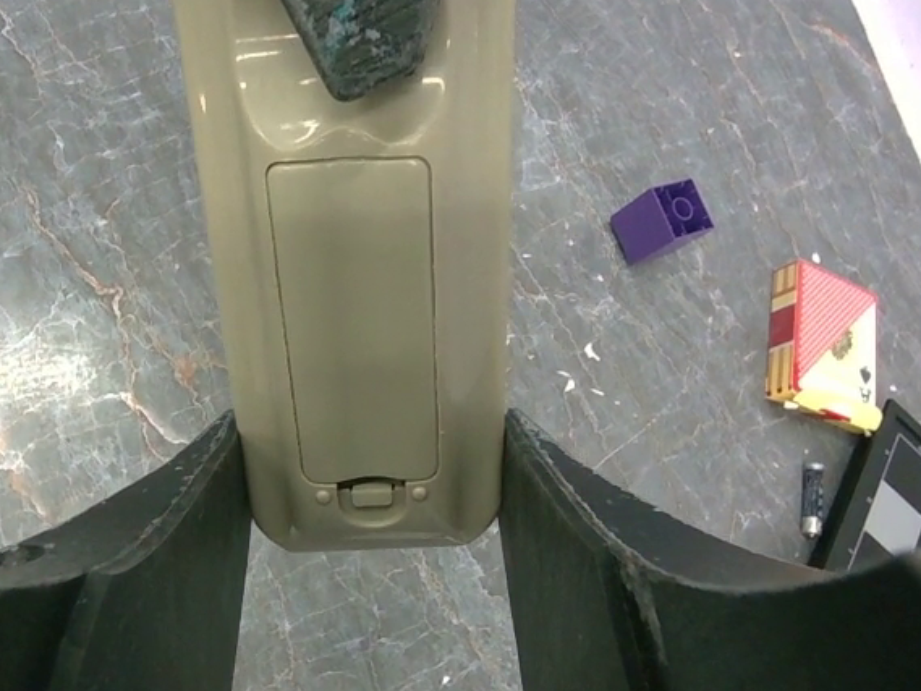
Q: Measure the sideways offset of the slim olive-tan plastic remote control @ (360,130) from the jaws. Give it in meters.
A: Left 0.002 m
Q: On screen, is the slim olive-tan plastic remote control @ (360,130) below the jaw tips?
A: No
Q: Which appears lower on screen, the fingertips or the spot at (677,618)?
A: The spot at (677,618)
